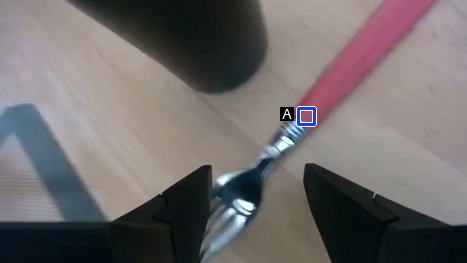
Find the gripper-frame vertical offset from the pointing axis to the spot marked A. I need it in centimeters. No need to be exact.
Up 2 cm
